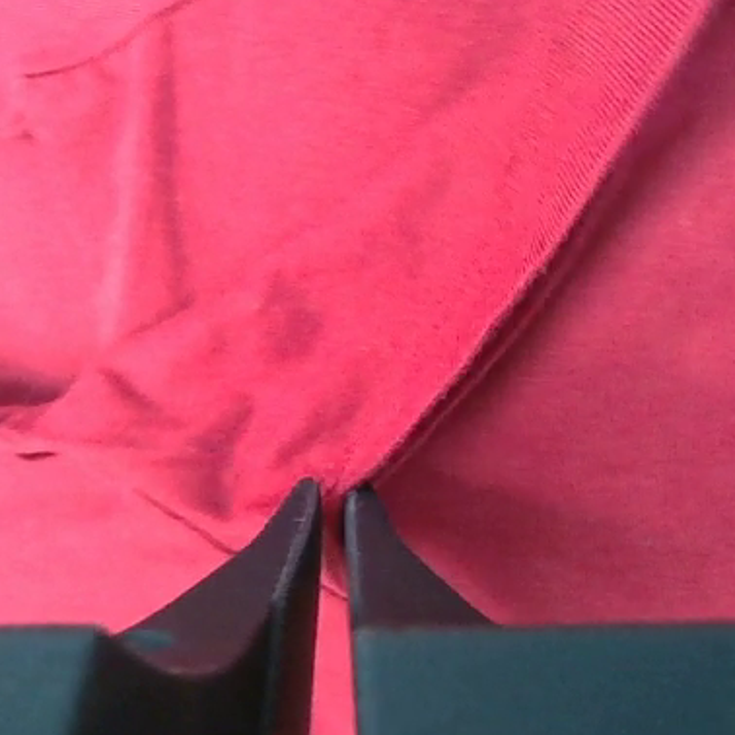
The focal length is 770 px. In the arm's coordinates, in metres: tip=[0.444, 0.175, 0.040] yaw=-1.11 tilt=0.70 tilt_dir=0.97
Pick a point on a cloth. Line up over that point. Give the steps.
Cloth: pixel (549, 230)
Spot straight below the gripper: (350, 479)
Gap right in the picture ~ 0.037 m
Gap up in the picture ~ 0.051 m
Picture right, in the arm's axes = (cos(yaw), sin(yaw)) = (cos(-1.11), sin(-1.11)) = (0.445, -0.896)
Picture up, in the arm's axes = (-sin(yaw), cos(yaw)) = (0.896, 0.445)
Move = gap right * picture right + gap up * picture up = 0.037 * (0.445, -0.896) + 0.051 * (0.896, 0.445) = (0.062, -0.010) m
New position = tip + move = (0.444, 0.175) + (0.062, -0.010) = (0.506, 0.165) m
Distance to move = sqrt(0.062**2 + (-0.010)**2) = 0.063 m
Lined up already (within 0.02 m)? 0.063 >= 0.02, so no
